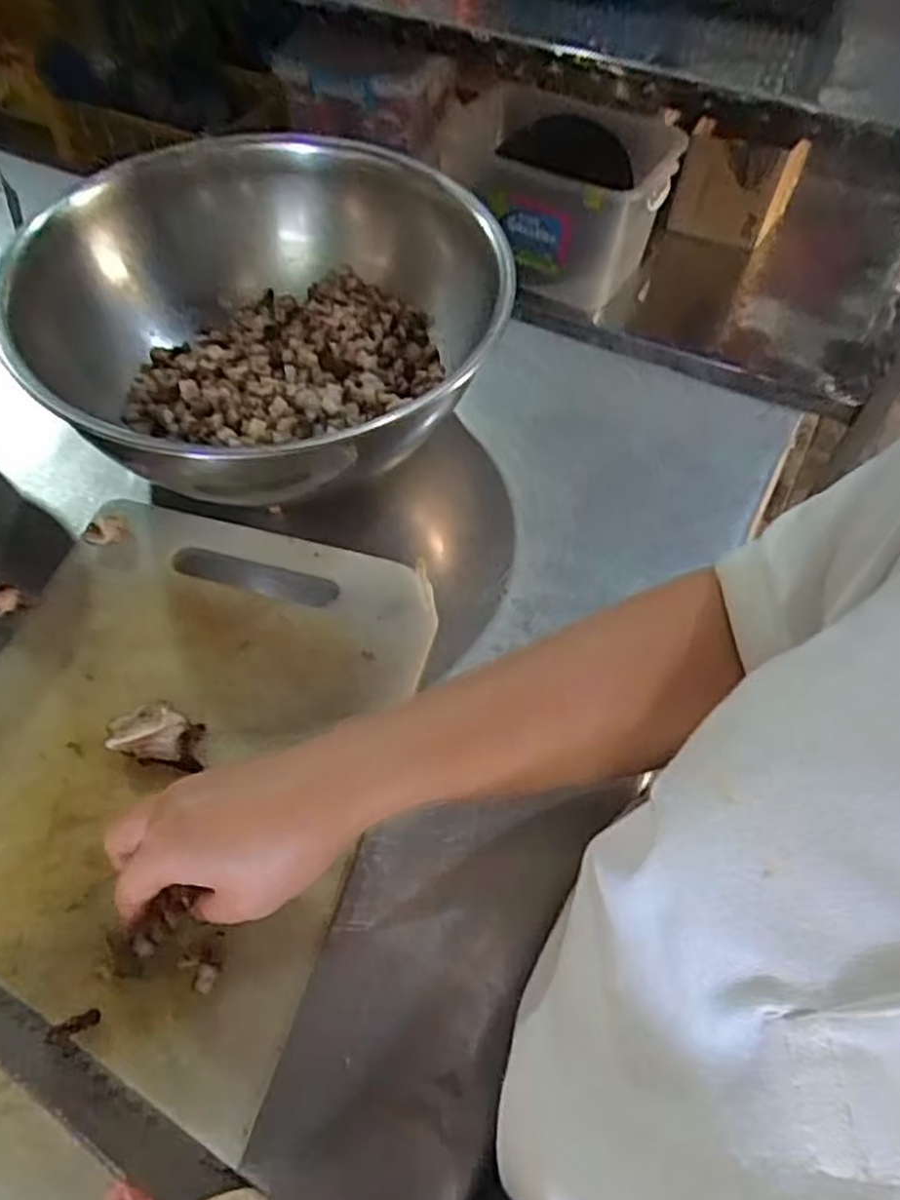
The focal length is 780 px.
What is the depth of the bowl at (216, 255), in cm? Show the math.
Opposite edges: (0, 314), (511, 314)
True size ≈ 34.8 cm
Apparent size = 511 - 0 = 511 px
Depth = focal length · true size / apparent size = 780 · 34.8 / 511 = 53.1 cm
